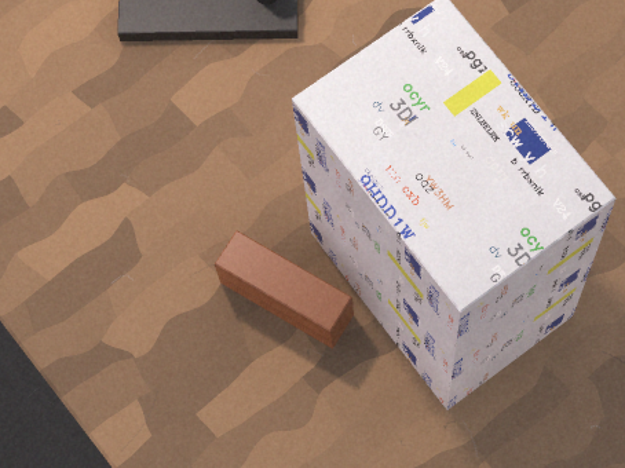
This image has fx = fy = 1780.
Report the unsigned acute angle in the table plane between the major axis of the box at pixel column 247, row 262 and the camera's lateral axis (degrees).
32°

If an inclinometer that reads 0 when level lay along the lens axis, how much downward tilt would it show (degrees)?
72°

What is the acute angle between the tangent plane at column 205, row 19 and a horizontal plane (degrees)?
0°

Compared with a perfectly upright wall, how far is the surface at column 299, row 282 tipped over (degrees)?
90°

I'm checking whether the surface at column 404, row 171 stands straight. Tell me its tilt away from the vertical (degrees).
90°

